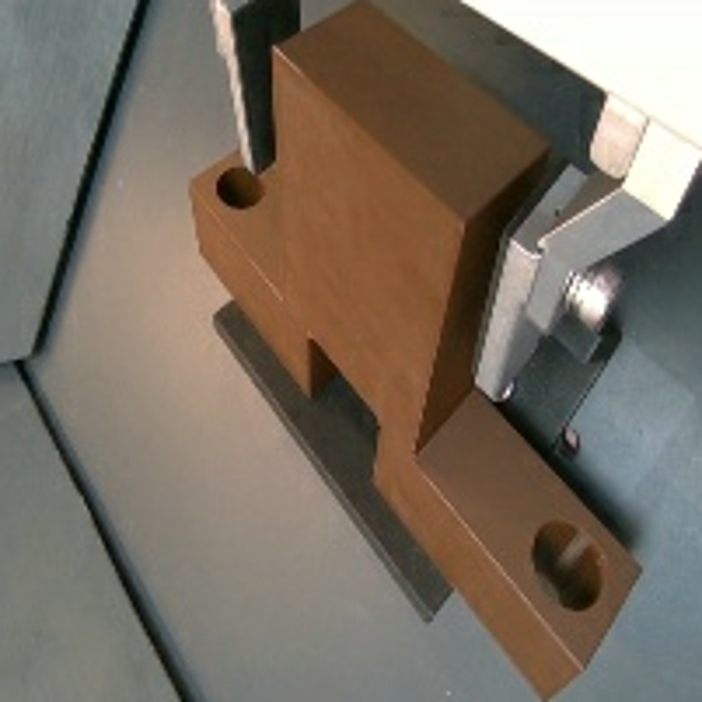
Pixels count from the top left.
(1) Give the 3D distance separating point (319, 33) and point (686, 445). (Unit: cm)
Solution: About 14.0 cm
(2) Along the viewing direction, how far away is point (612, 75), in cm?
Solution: About 7.2 cm
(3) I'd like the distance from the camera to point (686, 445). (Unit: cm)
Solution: About 16.6 cm
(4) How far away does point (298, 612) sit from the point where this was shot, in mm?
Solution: About 246 mm
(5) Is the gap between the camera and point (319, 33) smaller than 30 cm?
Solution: Yep
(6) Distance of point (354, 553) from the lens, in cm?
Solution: About 23.0 cm
